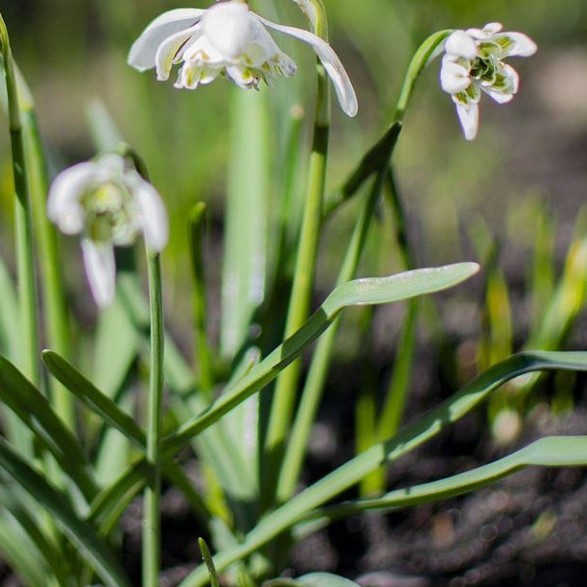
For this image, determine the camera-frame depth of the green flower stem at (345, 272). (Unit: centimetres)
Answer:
19.0 cm
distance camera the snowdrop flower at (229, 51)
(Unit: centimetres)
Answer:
15.3 cm
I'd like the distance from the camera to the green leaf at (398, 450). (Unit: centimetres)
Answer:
18.2 cm
